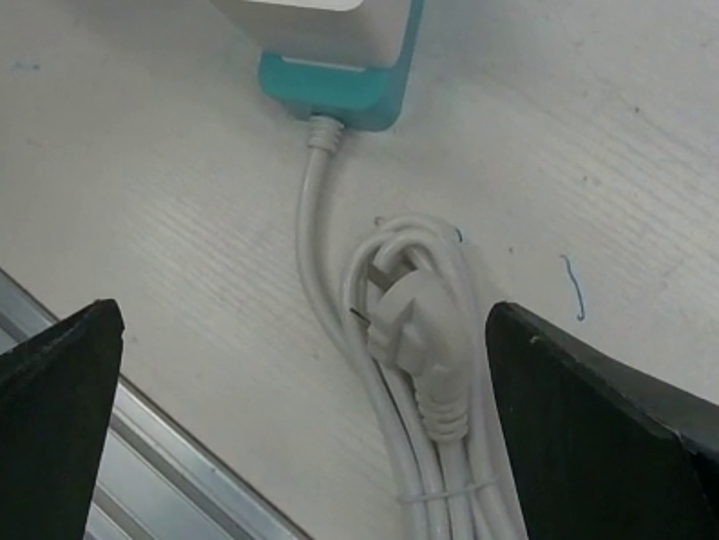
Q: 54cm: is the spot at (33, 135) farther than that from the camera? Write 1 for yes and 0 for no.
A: 0
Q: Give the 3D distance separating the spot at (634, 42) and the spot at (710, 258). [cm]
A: 8.1cm
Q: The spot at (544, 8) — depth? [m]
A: 0.266m
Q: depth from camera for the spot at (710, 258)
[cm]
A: 25.0cm
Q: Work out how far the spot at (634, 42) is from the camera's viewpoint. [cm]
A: 25.8cm
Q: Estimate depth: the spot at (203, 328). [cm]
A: 29.2cm
